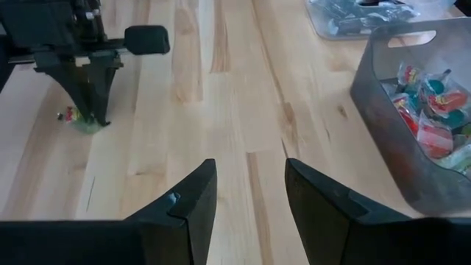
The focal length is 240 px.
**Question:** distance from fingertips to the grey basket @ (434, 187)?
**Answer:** The fingertips are 183 mm from the grey basket @ (434, 187).

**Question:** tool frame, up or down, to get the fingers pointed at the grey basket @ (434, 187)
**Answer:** In the tool frame, the vertical direction toward the grey basket @ (434, 187) is down.

